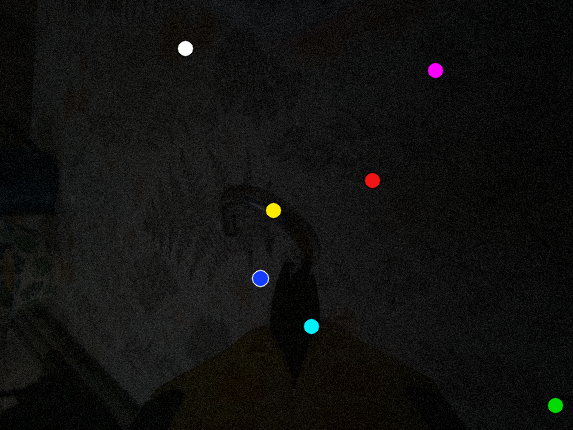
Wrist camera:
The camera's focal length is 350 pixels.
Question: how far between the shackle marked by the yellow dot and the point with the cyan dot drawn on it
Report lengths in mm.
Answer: 31 millimetres

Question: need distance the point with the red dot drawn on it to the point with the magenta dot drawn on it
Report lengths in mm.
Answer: 56 millimetres

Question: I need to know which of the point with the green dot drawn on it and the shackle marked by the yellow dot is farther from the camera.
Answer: The point with the green dot drawn on it

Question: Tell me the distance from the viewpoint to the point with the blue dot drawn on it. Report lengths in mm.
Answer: 220 millimetres

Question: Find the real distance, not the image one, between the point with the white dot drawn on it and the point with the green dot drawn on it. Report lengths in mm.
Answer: 302 millimetres

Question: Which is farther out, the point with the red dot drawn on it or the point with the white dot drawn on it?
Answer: The point with the white dot drawn on it

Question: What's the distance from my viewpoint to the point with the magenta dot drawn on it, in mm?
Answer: 154 millimetres

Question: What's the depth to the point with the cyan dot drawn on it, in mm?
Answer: 89 millimetres

